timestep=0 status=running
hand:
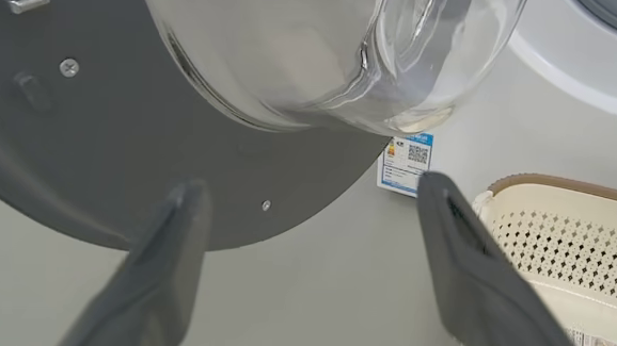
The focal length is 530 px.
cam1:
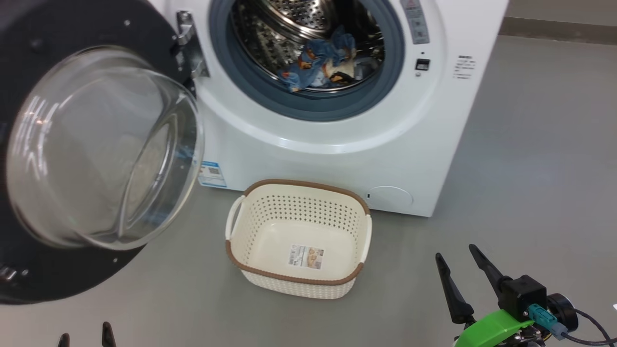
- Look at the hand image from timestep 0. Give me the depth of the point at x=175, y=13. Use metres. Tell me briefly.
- The point at x=175, y=13 is at a depth of 0.208 m.
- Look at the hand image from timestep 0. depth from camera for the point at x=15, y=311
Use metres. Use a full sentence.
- Along the camera's viewing axis, the point at x=15, y=311 is 0.642 m out.
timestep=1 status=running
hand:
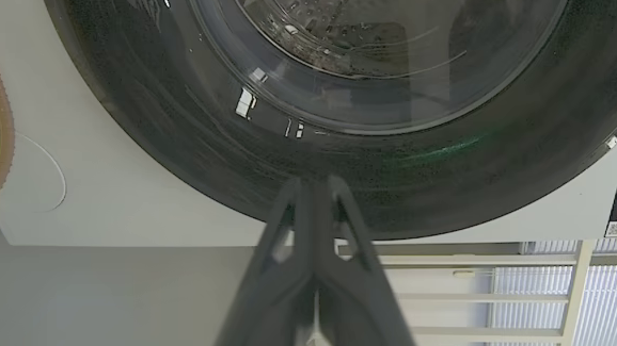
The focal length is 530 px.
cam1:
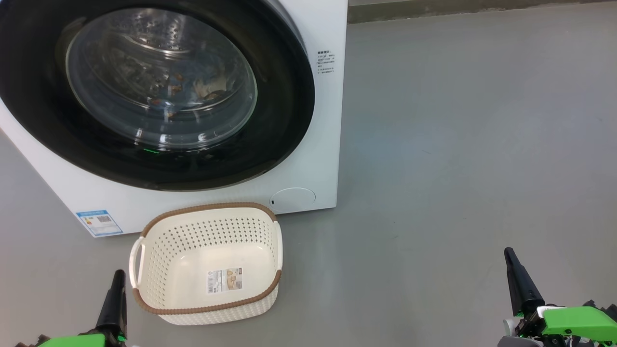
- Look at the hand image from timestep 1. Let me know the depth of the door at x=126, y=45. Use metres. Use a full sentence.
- Relative to the camera, the door at x=126, y=45 sits at a depth of 0.381 m.
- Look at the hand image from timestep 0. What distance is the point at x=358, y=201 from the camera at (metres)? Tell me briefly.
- The depth of the point at x=358, y=201 is 0.745 m.
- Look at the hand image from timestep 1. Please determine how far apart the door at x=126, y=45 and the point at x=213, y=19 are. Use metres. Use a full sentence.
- The real-world distance between the door at x=126, y=45 and the point at x=213, y=19 is approximately 0.073 m.
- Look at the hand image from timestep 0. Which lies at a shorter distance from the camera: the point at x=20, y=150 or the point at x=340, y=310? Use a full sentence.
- Looking at the point at x=20, y=150 and the point at x=340, y=310, the camera sits closer to the point at x=20, y=150.
